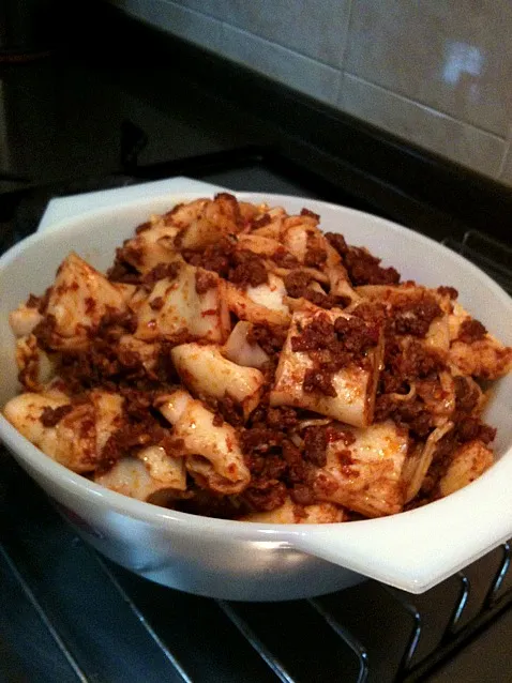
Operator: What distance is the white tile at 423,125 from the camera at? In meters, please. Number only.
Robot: 0.980
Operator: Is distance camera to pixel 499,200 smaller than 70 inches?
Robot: Yes
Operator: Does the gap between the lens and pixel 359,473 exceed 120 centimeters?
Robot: No
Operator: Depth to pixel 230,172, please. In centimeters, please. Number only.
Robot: 106.1
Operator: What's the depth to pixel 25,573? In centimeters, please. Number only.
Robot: 70.8
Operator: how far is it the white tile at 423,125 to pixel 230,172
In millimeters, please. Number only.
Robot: 188
